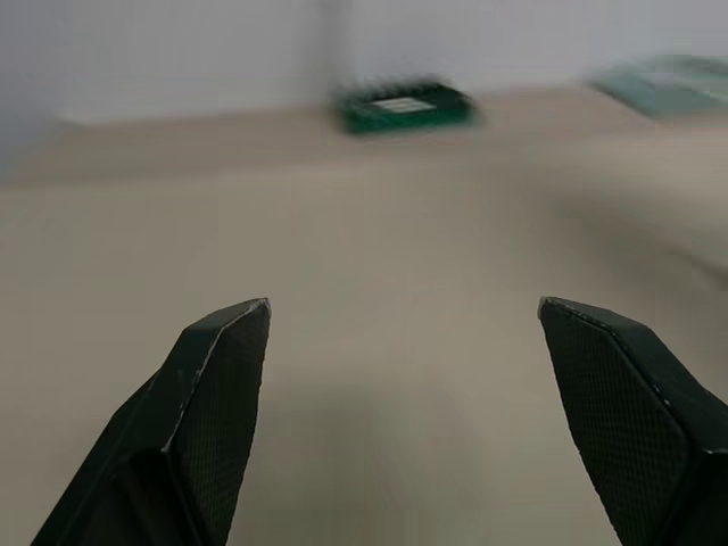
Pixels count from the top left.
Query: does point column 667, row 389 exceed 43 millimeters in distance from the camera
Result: yes
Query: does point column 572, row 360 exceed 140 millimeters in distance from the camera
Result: no
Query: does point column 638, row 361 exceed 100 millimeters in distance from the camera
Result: no
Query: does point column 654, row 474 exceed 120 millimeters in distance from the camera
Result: no
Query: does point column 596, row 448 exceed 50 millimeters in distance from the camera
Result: yes
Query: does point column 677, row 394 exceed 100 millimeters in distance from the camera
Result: no
